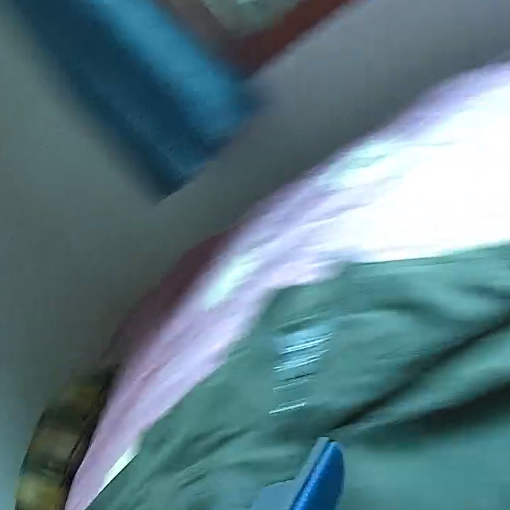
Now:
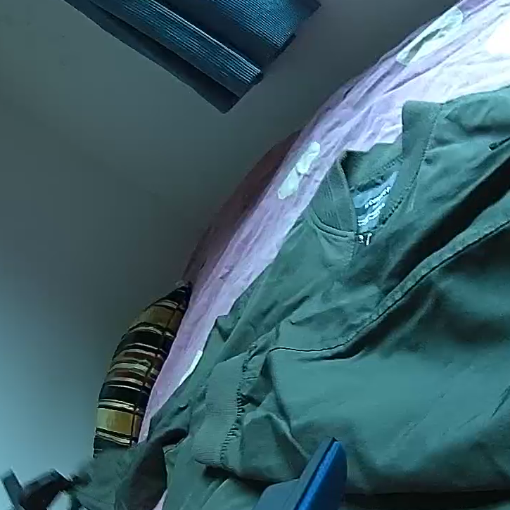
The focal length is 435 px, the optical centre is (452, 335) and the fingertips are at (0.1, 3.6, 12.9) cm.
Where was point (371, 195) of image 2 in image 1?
[294, 341]
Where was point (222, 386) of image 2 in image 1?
[158, 500]
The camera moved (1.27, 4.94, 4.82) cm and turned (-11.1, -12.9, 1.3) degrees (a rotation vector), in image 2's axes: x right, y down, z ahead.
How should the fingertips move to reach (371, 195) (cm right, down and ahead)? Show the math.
In image 1: (294, 341)
Lens distortion: too large to triangulate
Estimated depth ~ 34.0 cm
Right of the camera ~ -6.7 cm
Down from the camera ~ -11.5 cm
Offset = (right, down, depth) - fingertips = (-6.7, -11.5, 34.0) - (0.1, 3.6, 12.9) = (-6.8, -15.1, 21.1) cm
If I closed now, would that point be between the fingertips? no
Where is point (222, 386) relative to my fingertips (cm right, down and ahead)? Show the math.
In image 1: (158, 500)
Lens distortion: too large to triangulate
Estimated depth ~ 31.6 cm
Right of the camera ~ -18.7 cm
Down from the camera ~ 4.1 cm
Offset = (right, down, depth) - fingertips = (-18.7, 4.1, 31.6) - (0.1, 3.6, 12.9) = (-18.8, 0.5, 18.7) cm
If I closed now, would that point be between the fingertips? no
